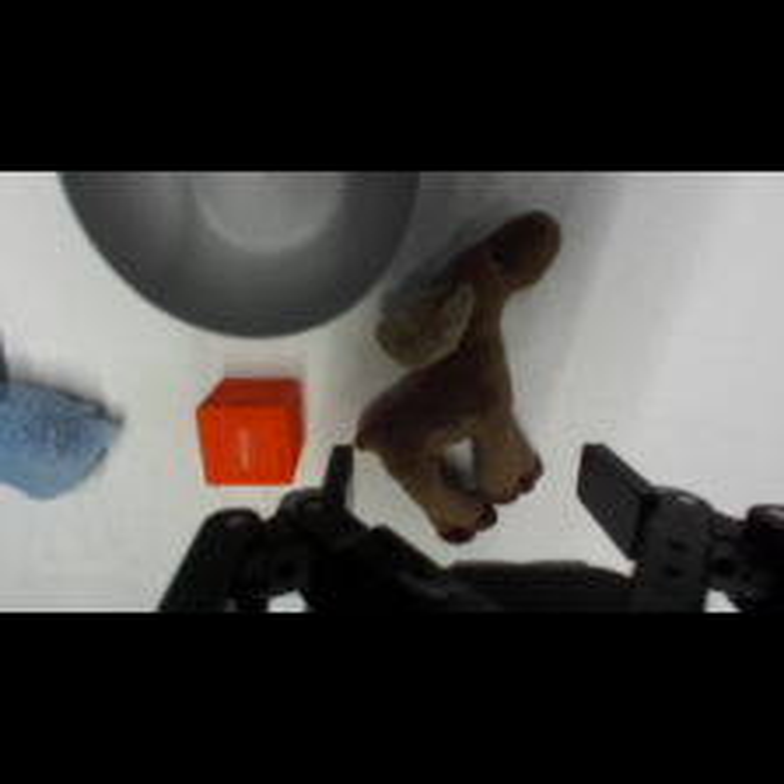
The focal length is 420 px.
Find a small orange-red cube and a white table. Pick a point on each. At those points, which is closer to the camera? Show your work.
Small orange-red cube: pixel (250, 428), depth ≈ 26.5 cm
White table: pixel (684, 316), depth ≈ 29.6 cm
Compare the depths: 26.5 < 29.6
Closer to the camera: small orange-red cube
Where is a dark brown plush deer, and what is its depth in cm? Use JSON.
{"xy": [460, 393], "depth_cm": 25.5}
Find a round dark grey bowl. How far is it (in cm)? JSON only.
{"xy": [246, 246], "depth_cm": 26.7}
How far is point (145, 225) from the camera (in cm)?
23.5
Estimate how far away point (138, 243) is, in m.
0.230
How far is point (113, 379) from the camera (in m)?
0.299
